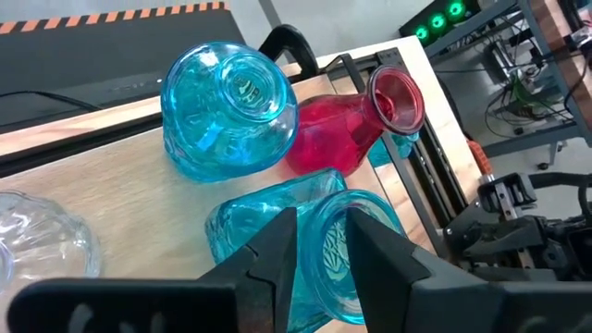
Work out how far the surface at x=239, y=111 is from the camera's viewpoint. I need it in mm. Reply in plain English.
Close to 132 mm.
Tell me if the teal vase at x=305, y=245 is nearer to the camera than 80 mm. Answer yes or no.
no
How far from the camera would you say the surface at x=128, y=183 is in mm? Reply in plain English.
187 mm or so.
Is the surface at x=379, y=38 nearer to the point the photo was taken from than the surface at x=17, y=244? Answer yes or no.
no
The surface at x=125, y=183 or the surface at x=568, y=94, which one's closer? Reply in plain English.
The surface at x=125, y=183 is nearer.
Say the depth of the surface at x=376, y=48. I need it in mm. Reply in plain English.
I'd say 551 mm.
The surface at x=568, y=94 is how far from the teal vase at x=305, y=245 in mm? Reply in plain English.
Straight line: 1503 mm.
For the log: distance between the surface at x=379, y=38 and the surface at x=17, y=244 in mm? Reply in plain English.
Just about 2113 mm.
